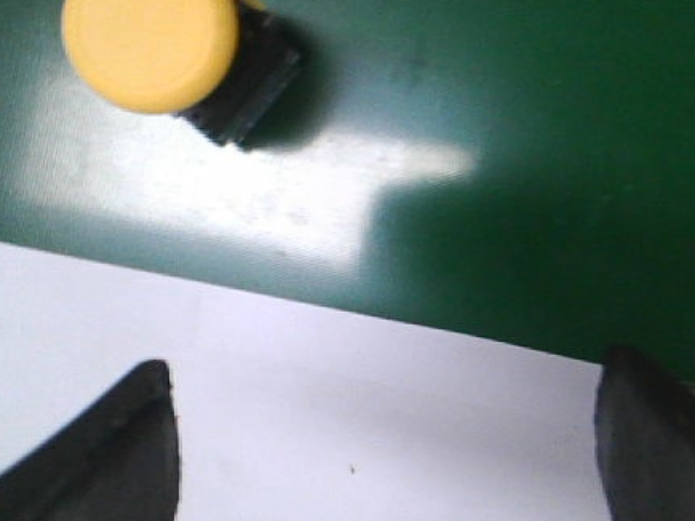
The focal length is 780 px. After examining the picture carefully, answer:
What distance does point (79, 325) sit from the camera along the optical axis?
32.8 cm

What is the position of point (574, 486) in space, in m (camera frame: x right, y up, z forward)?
(0.087, -0.086, 0.308)

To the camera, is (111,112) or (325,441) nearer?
(111,112)

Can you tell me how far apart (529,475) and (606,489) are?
0.676ft

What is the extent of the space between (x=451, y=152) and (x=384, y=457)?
5.43 inches

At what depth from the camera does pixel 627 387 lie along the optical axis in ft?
0.333

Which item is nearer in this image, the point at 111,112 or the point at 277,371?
the point at 111,112

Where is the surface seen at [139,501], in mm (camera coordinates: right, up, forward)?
(-25, -29, 101)

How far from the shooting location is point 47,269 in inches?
12.87

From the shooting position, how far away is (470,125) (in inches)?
9.20

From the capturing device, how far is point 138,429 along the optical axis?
0.324ft

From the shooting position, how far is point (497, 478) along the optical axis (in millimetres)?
311

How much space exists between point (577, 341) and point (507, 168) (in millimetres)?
55

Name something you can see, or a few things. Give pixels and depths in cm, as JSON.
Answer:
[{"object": "belt", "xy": [595, 75], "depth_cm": 22.8}]

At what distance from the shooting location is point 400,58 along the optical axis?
0.234 m

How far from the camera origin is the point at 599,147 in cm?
23.0

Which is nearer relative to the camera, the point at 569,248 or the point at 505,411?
the point at 569,248

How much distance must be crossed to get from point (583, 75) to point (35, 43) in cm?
16.8
